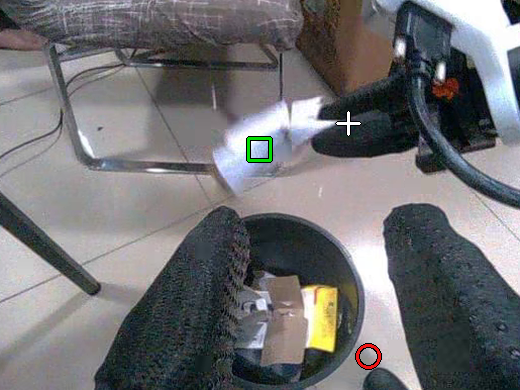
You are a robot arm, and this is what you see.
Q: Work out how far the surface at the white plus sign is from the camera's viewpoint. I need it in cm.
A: Roughly 21.7 centimetres
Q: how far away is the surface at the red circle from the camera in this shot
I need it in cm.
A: Roughly 73.9 centimetres
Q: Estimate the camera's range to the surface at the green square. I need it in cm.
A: Roughly 22.4 centimetres
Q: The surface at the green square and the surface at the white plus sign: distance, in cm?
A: Roughly 4.9 centimetres
